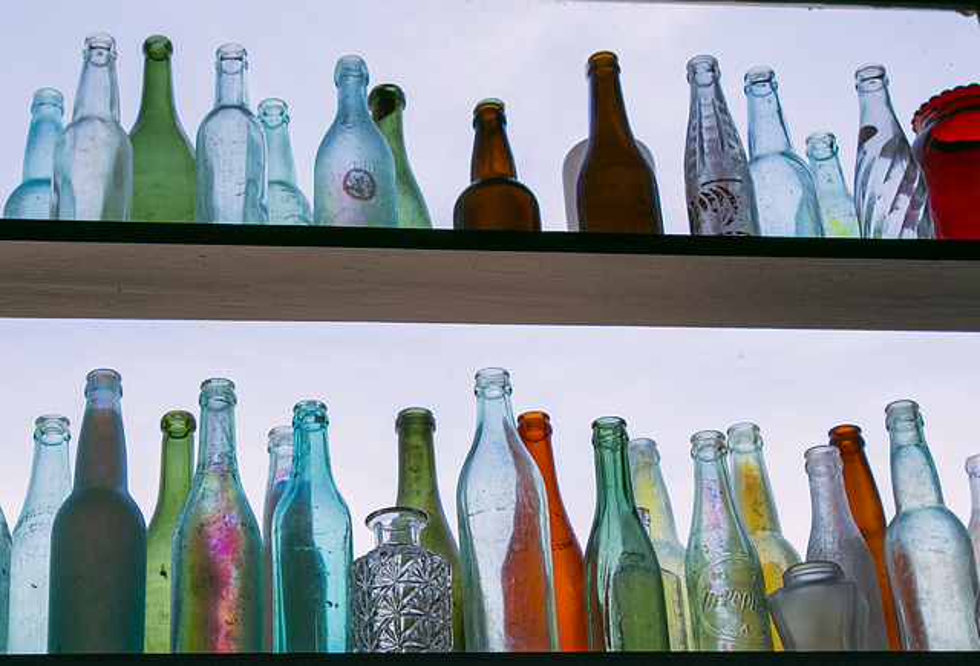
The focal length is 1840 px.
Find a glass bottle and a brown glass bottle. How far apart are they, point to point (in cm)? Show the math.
Glass bottle: at (503, 533), depth: about 159.8 cm
Brown glass bottle: at (865, 512), depth: about 172.1 cm
Gap across the image: about 34.0 cm
Depth gap = 172.1 - 159.8 = 12.3 cm
Total distance = sqrt(gap across the image^2 + depth gap^2) = sqrt(34.0^2 + 12.3^2) = 36.2 cm
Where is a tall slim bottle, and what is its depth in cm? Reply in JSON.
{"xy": [97, 538], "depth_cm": 154.1}
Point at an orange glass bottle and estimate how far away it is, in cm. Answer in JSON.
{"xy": [561, 538], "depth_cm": 168.2}
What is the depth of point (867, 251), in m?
1.647
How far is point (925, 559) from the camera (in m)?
1.642
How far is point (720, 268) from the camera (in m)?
1.662
